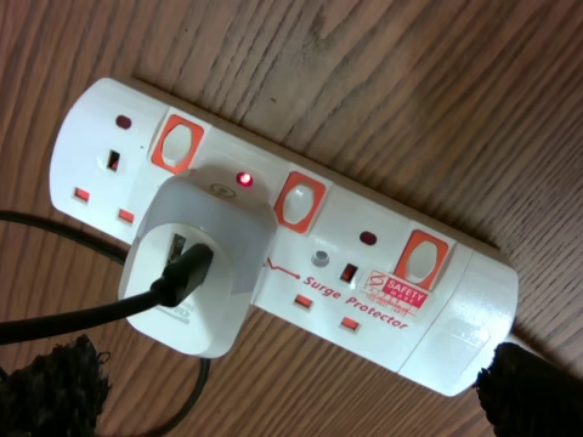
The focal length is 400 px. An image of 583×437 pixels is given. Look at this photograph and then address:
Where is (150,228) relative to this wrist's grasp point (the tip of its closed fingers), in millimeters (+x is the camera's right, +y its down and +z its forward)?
(-50, -31, 39)

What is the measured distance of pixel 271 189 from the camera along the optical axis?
0.511 feet

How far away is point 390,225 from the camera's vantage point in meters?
0.152

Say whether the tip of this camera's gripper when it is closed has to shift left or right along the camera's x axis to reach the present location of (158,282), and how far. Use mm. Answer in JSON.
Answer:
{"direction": "left", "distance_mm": 39}

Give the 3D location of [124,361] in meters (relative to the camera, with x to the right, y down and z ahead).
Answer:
(-0.100, 0.085, 0.237)

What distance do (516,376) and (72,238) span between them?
209mm

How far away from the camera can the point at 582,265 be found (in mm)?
164

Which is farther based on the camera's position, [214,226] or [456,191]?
[456,191]

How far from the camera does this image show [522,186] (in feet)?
0.520

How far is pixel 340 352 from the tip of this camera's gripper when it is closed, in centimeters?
11.7

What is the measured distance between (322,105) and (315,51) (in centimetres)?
2.1

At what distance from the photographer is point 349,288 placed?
16.0 centimetres

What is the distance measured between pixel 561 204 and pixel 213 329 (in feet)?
0.482

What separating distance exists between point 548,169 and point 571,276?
0.164 ft

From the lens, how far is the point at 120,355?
0.236 m

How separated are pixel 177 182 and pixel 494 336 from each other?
0.135 m

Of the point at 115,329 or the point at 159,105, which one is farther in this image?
the point at 115,329

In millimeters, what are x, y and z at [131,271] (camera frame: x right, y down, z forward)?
(-55, 18, 138)

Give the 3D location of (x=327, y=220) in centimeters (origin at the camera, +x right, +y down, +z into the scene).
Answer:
(1.4, 0.1, 15.4)

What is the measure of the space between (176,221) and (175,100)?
0.065 meters

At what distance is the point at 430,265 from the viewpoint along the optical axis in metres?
0.152

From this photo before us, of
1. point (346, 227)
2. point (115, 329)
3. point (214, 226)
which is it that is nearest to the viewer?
point (214, 226)

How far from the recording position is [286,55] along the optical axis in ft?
0.527

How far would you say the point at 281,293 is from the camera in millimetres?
168

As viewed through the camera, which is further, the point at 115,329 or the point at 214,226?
the point at 115,329

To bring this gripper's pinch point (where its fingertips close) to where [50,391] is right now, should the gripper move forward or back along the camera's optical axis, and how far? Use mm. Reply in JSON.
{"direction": "back", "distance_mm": 20}

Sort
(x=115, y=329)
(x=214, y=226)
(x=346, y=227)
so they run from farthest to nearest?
(x=115, y=329), (x=346, y=227), (x=214, y=226)
